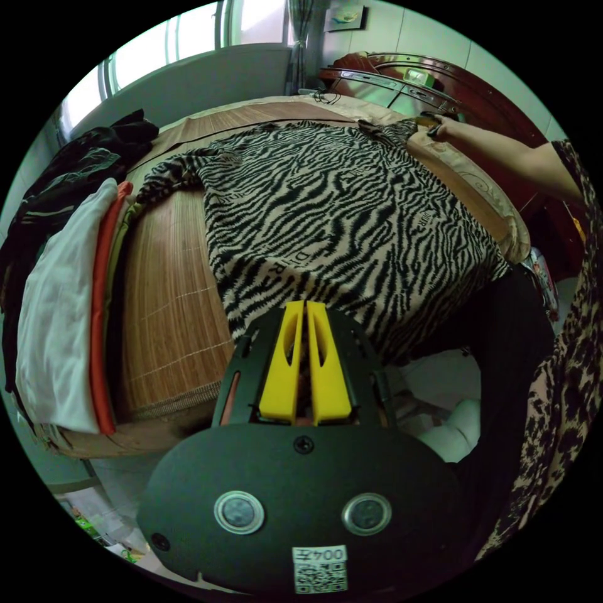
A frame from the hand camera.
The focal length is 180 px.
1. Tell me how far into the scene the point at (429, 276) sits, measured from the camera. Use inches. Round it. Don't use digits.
Twelve inches
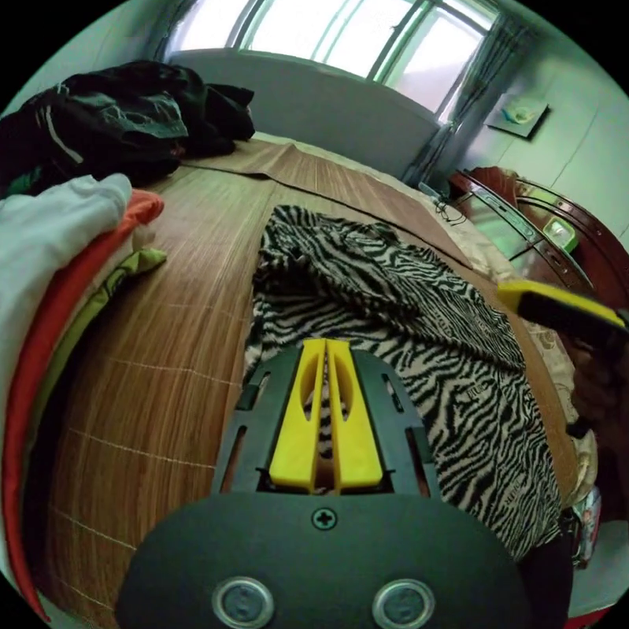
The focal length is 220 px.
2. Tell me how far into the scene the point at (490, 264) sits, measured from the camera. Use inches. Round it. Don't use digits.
Forty-five inches
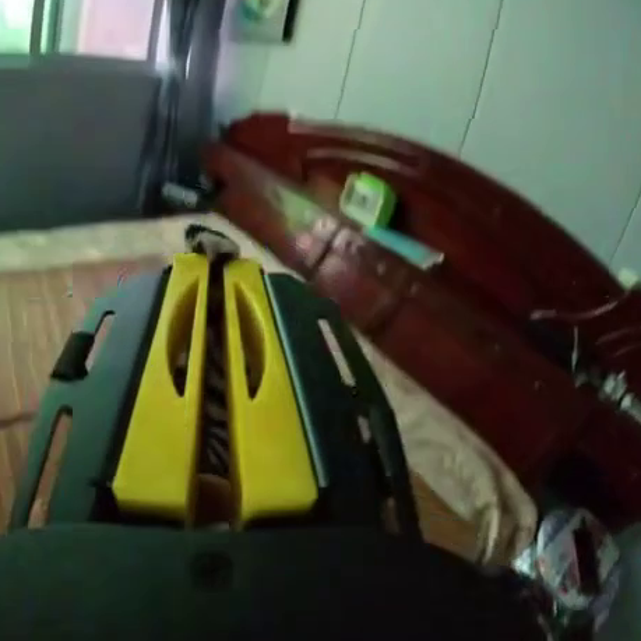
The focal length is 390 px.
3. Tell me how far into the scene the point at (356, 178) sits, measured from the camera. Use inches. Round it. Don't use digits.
Sixty-eight inches
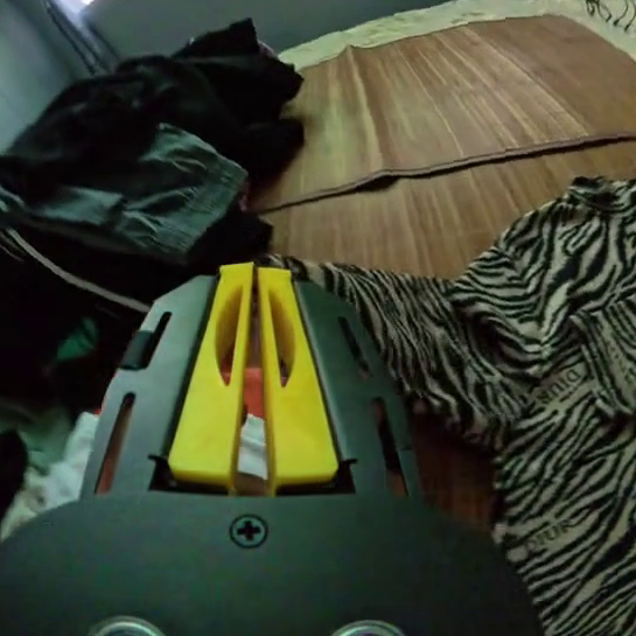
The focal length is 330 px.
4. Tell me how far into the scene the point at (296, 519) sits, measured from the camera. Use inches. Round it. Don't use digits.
Two inches
